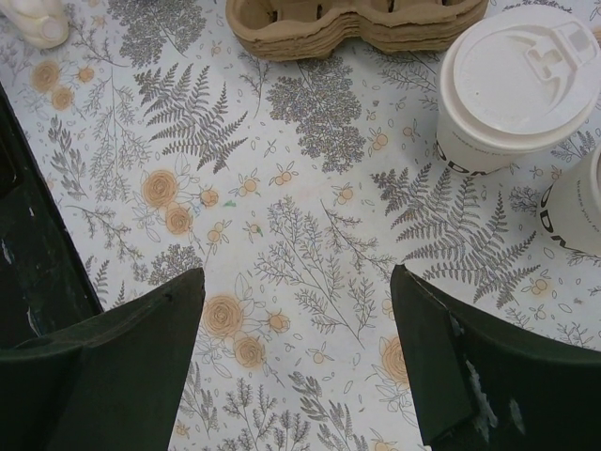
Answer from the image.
The surface at (360, 285) and the carrier at (357, 23) sit about 9 in from each other.
The cup at (521, 85) and the surface at (54, 201) sit about 18 in from each other.
The surface at (256, 220) and the surface at (25, 156) sit about 12 in from each other.
The surface at (134, 164) and the surface at (510, 427) sit about 16 in from each other.
